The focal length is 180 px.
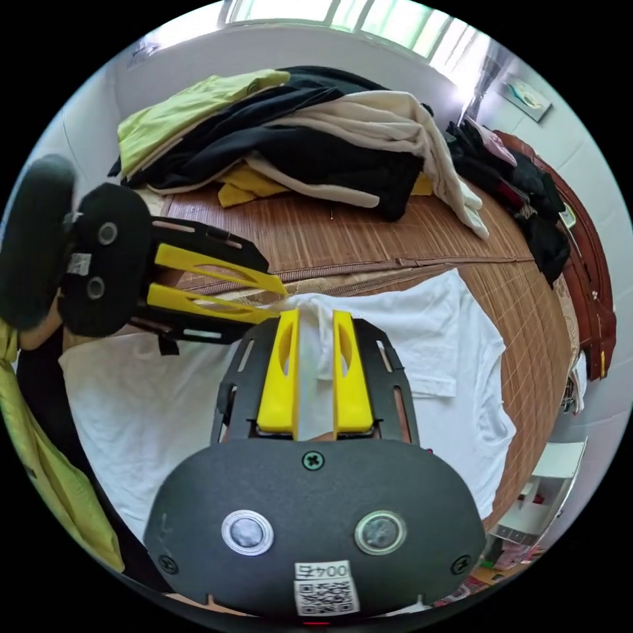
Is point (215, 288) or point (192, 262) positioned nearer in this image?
point (192, 262)

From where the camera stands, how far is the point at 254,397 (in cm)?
6.8

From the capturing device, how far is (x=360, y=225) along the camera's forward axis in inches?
10.31

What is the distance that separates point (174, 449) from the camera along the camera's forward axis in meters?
0.13

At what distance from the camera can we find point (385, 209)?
0.836ft

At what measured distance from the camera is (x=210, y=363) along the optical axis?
165mm

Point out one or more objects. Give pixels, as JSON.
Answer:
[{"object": "wooden headboard", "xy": [593, 283]}]

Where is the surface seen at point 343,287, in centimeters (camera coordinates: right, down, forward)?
(3.1, -4.3, 22.4)

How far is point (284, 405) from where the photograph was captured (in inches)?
2.59

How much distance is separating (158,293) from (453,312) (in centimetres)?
33.5

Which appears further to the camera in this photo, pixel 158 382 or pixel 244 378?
pixel 158 382

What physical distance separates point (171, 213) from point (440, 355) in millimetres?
459

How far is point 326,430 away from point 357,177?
1.146ft

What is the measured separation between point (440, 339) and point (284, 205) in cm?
30.3

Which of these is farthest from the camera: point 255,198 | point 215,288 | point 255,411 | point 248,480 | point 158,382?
point 255,198

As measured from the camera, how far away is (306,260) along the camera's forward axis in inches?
8.85

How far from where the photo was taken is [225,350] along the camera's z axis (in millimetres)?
173

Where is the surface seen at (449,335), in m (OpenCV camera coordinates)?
(0.191, 0.019, 0.229)
